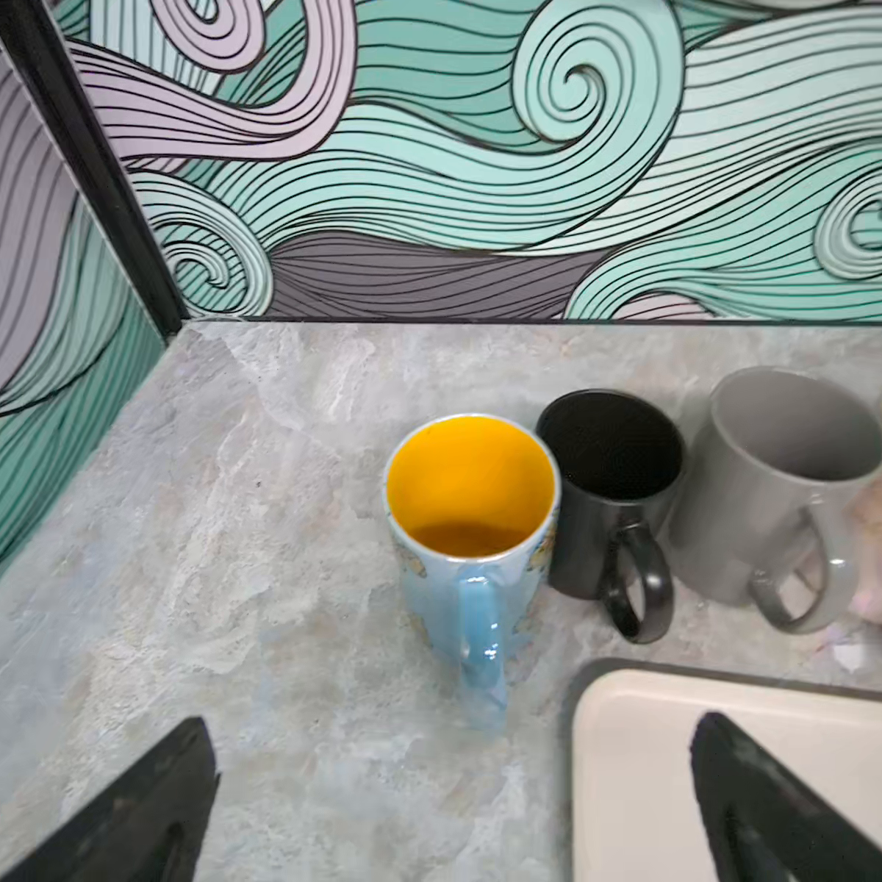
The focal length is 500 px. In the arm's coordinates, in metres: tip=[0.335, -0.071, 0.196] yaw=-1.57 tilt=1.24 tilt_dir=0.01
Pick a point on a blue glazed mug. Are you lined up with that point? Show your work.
Blue glazed mug: at (471, 491)
Going straight down, the gripper lands at: (468, 865)
Offset right in the image: about 0.008 m
Offset up in the image: about 0.158 m
Image right, in the arm's axes = (cos(yaw), sin(yaw)) = (cos(-1.57), sin(-1.57)) = (0.001, -1.000)
Image up, in the arm's axes = (-sin(yaw), cos(yaw)) = (1.000, 0.001)
Move = offset right * image right + offset up * image up = 0.008 * (0.001, -1.000) + 0.158 * (1.000, 0.001) = (0.158, -0.008) m
Target = tip + move = (0.335, -0.071) + (0.158, -0.008) = (0.493, -0.079) m
Length of the move = sqrt(0.158^2 + (-0.008)^2) = 0.158 m
Lined up (within 0.02 m)? 0.158 >= 0.02, so no
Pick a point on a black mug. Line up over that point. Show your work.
Black mug: at (614, 442)
Going straight down, the gripper lands at: (468, 865)
Offset right in the image: about 0.099 m
Offset up in the image: about 0.189 m
Image right, in the arm's axes = (cos(yaw), sin(yaw)) = (cos(-1.57), sin(-1.57)) = (0.001, -1.000)
Image up, in the arm's axes = (-sin(yaw), cos(yaw)) = (1.000, 0.001)
Move = offset right * image right + offset up * image up = 0.099 * (0.001, -1.000) + 0.189 * (1.000, 0.001) = (0.189, -0.099) m
Target = tip + move = (0.335, -0.071) + (0.189, -0.099) = (0.524, -0.170) m
Length of the move = sqrt(0.189^2 + (-0.099)^2) = 0.213 m
Already lined up (within 0.02 m)? 0.213 >= 0.02, so no
